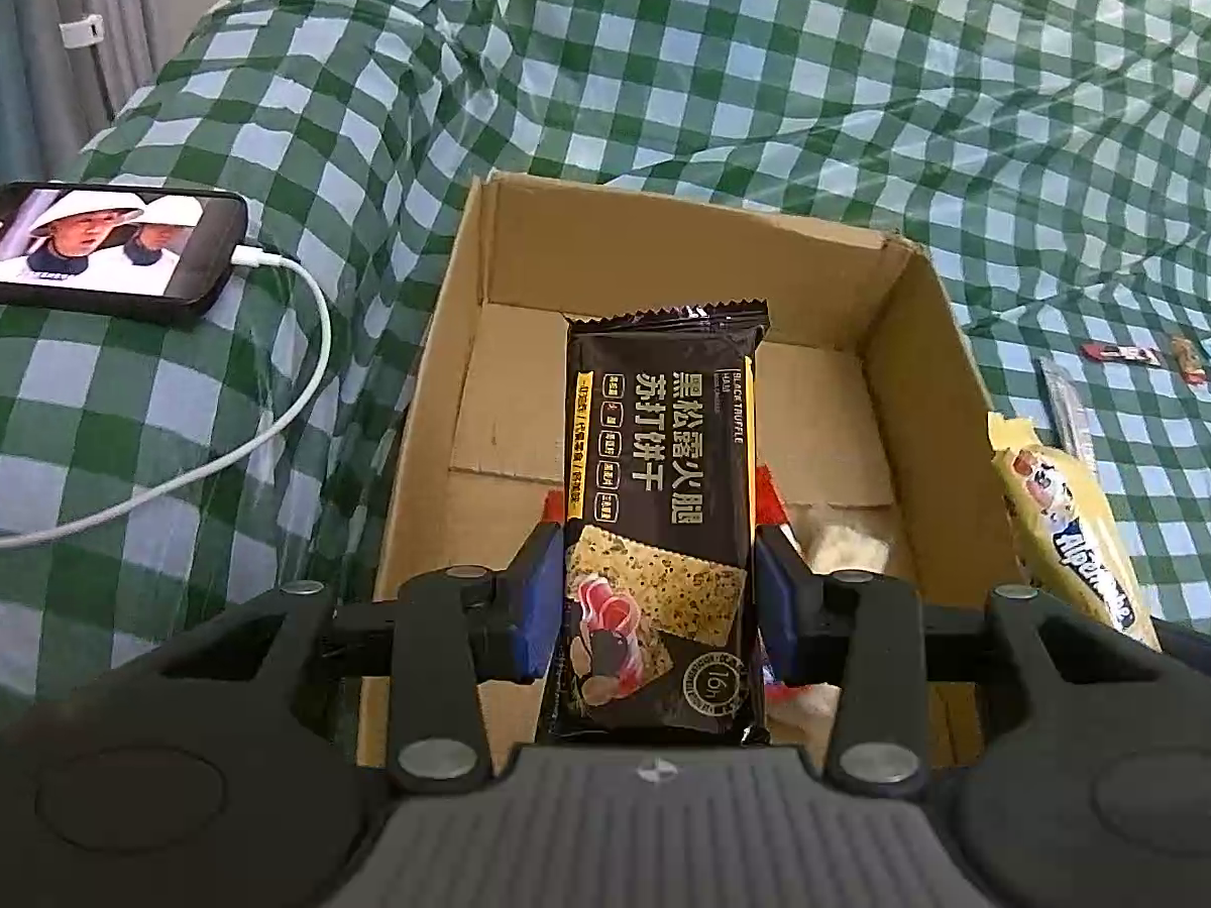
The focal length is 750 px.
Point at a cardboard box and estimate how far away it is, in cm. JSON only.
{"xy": [872, 396], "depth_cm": 48.8}
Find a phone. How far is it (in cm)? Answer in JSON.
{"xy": [126, 250], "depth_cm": 26.7}
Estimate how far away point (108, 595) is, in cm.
20.3
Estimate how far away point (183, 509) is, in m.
0.24
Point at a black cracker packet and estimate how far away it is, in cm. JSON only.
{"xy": [659, 629], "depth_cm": 13.4}
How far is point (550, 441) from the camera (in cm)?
42.0
